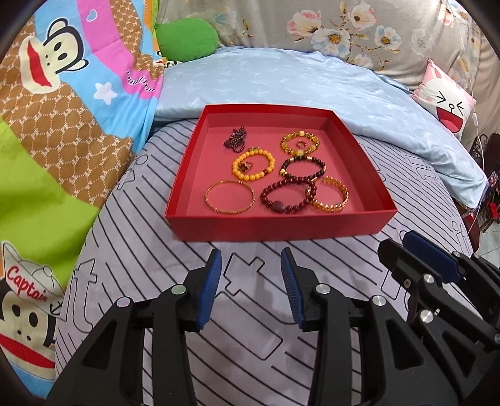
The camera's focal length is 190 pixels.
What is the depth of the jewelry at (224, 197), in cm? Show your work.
Real size ≈ 6.4 cm
Edge pixels: (204, 197), (255, 197)
Size in pixels = 255 - 204 = 51 px
Distance from the camera = focal length * real size / size in pixels = 190 * 6.4 / 51 = 23.8 cm
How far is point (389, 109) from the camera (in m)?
0.43
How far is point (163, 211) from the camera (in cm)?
22.3
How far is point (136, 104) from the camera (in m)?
0.34
